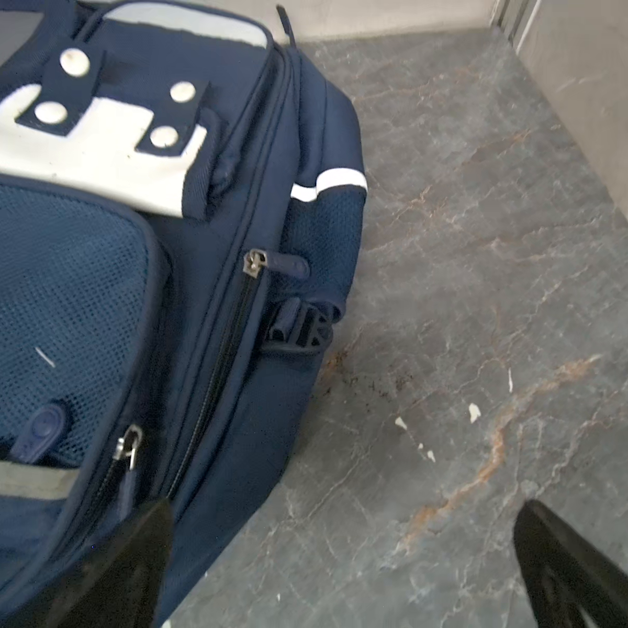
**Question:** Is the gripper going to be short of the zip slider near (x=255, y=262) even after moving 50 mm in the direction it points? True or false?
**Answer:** True

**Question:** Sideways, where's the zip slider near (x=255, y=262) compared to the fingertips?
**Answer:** Left 46 mm

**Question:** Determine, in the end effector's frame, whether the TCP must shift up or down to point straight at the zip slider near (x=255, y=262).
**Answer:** Up

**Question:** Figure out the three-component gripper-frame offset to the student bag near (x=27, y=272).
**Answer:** Left 132 mm; up 36 mm; forward 78 mm

